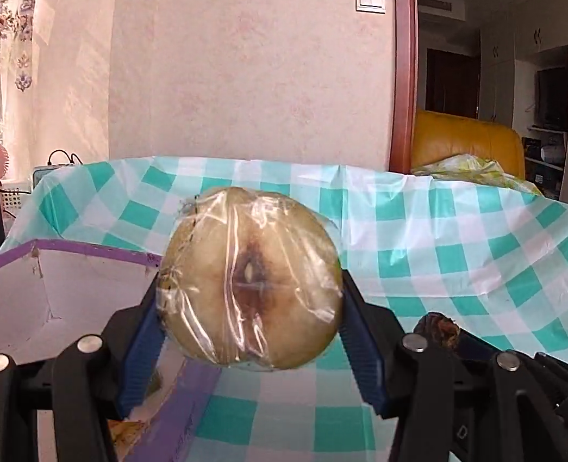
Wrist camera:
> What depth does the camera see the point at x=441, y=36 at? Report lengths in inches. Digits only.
158.2
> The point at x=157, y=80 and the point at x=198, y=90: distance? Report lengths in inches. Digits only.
6.2
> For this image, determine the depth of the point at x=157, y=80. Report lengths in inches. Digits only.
38.6
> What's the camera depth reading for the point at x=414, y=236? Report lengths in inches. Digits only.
23.4
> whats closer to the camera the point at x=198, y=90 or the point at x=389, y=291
point at x=389, y=291
